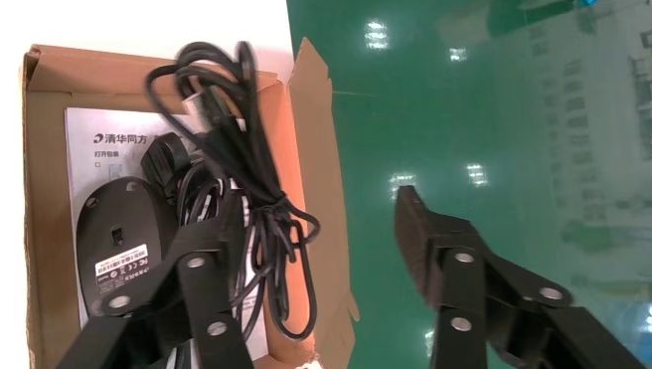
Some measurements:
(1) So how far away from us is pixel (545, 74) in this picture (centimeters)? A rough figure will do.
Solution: 227 centimeters
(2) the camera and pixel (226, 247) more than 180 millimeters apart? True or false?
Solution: false
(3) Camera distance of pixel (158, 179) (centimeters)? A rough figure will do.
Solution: 31 centimeters
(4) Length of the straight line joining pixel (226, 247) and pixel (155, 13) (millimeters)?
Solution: 303 millimeters
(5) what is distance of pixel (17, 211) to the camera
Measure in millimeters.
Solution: 271 millimeters
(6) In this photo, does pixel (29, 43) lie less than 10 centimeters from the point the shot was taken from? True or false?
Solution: false
